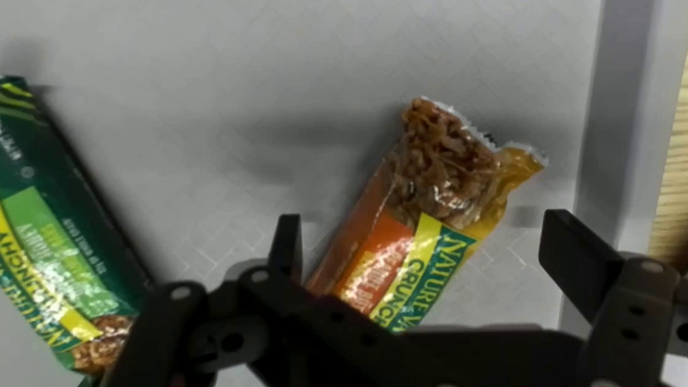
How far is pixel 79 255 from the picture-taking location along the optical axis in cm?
15.7

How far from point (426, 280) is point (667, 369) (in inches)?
4.95

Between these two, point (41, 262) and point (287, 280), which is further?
point (41, 262)

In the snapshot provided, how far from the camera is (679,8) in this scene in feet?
0.443

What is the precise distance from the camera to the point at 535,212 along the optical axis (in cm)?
17.3

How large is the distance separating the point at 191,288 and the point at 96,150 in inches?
3.56

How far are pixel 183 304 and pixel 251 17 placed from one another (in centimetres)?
9.8

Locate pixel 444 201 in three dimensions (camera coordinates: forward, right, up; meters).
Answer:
(0.143, 0.032, -0.002)

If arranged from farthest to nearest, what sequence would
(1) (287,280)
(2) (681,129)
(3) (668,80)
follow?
(2) (681,129)
(3) (668,80)
(1) (287,280)

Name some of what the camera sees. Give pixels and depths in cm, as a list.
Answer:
- orange granola bar [415,226]: 14.4 cm

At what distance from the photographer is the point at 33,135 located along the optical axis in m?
0.151

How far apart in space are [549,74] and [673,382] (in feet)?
0.480

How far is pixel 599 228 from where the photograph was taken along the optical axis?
0.549 feet

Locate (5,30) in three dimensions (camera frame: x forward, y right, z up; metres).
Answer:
(0.155, -0.119, 0.057)

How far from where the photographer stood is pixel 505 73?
15.7 cm

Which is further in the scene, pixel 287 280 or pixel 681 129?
pixel 681 129

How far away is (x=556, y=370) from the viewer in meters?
0.088

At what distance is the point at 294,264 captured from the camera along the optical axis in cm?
13.4
